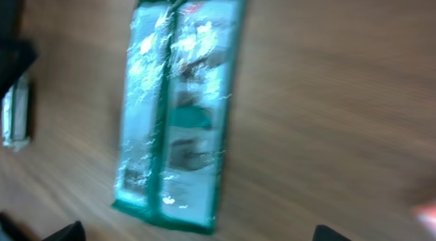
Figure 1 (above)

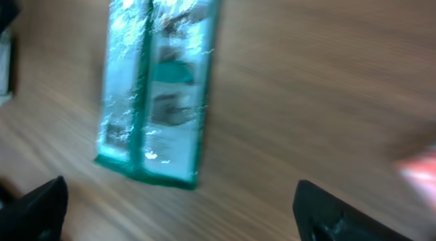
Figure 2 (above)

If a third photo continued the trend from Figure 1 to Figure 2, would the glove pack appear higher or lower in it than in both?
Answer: higher
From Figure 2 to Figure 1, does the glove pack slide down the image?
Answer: yes
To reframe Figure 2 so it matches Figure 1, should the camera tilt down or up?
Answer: up
